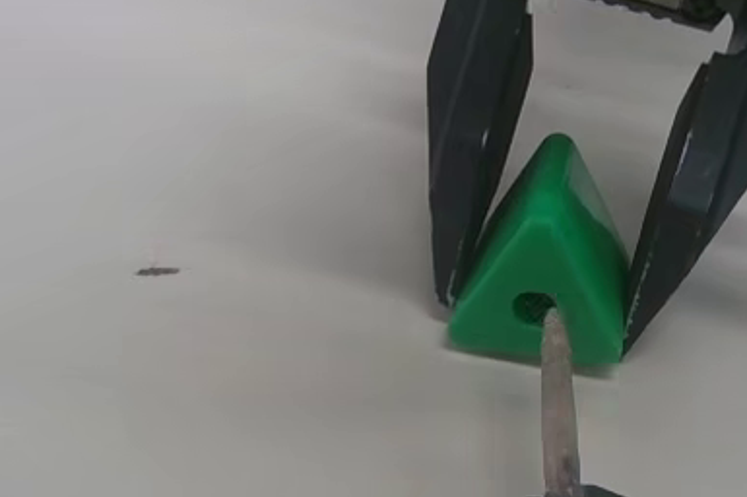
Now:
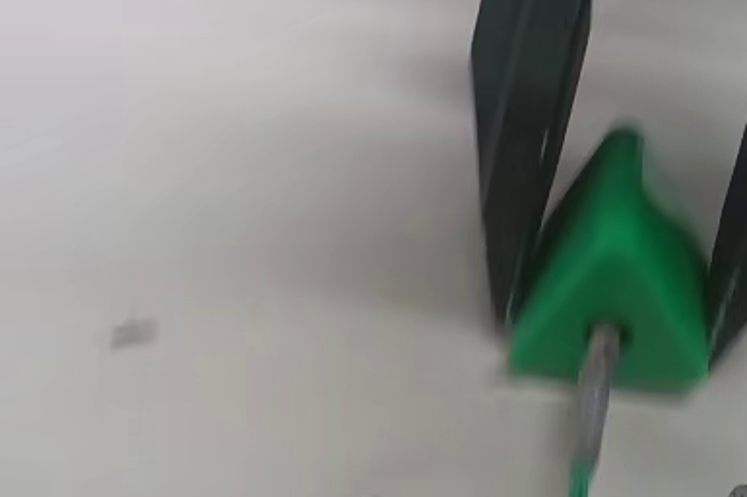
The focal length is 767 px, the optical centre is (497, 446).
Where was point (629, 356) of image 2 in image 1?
moved
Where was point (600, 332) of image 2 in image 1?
moved
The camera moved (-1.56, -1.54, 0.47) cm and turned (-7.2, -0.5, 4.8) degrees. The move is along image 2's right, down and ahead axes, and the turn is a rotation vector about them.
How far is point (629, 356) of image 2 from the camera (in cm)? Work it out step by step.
Match in image 1: it moved, so can't triangulate
Depth ≈ 11.3 cm
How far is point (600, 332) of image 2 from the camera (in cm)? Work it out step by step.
Match in image 1: it moved, so can't triangulate
Depth ≈ 11.0 cm
